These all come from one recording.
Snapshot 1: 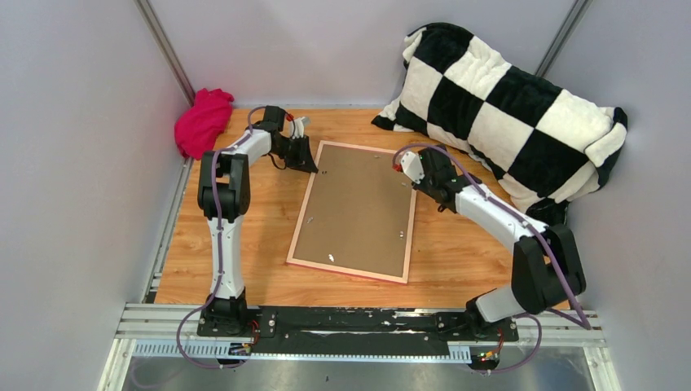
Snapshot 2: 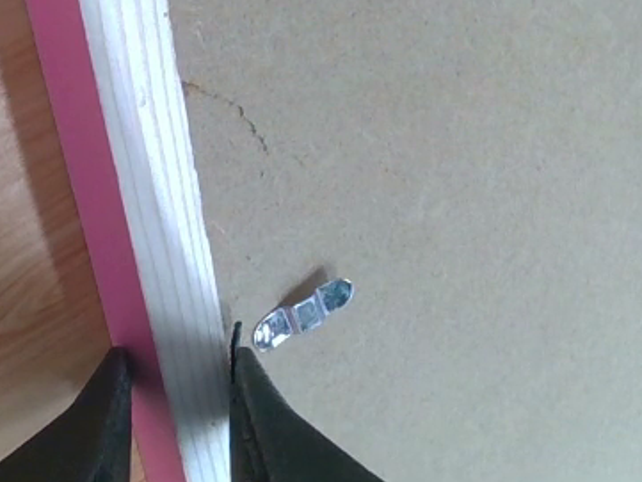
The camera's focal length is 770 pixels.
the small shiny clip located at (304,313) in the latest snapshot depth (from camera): 0.165 metres
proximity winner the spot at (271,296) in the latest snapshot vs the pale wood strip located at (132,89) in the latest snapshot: the pale wood strip located at (132,89) in the latest snapshot
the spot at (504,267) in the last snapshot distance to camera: 0.217 metres
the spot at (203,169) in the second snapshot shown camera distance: 0.138 metres
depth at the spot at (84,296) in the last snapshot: 0.135 metres
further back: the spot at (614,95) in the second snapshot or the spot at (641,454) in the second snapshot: the spot at (641,454) in the second snapshot
